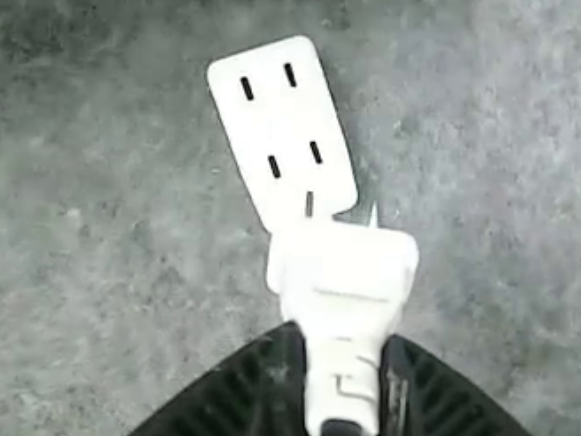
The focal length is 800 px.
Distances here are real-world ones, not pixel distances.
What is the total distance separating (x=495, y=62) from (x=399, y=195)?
0.051 m

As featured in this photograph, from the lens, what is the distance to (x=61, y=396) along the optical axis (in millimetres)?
246

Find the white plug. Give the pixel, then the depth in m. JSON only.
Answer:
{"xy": [346, 293], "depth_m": 0.134}

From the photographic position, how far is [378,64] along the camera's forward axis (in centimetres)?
24.3

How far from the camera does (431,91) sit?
24.6 cm

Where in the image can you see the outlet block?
[284, 132]

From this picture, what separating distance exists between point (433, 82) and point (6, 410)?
16.0 centimetres

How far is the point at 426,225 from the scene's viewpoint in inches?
9.91

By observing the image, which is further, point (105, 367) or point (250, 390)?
point (105, 367)

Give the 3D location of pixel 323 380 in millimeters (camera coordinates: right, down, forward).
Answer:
(5, 25, 124)

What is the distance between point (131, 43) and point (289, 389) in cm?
14.5

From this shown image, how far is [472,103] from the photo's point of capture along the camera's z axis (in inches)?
9.74

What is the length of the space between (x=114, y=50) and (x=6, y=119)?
3.5 cm

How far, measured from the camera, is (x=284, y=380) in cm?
11.8

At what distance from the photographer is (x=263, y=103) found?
234mm

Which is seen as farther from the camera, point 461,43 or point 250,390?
point 461,43

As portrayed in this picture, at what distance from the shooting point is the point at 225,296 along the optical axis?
24.7 cm

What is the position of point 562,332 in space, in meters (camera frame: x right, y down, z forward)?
(0.091, 0.038, 0.262)
